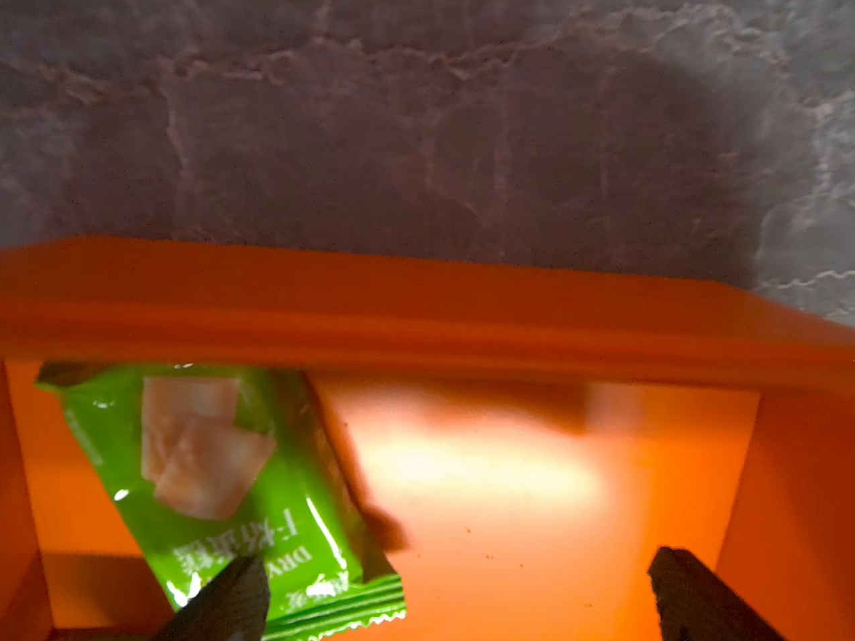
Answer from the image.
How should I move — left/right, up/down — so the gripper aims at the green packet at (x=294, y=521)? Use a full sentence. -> The sideways and vertical offset from the gripper's axis to the green packet at (x=294, y=521) is 1.5 in to the left and 0.2 in up.
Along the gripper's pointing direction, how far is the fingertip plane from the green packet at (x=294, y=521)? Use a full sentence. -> Depth-wise, along the approach, the green packet at (x=294, y=521) lies in front of the fingers by 0.3 in.
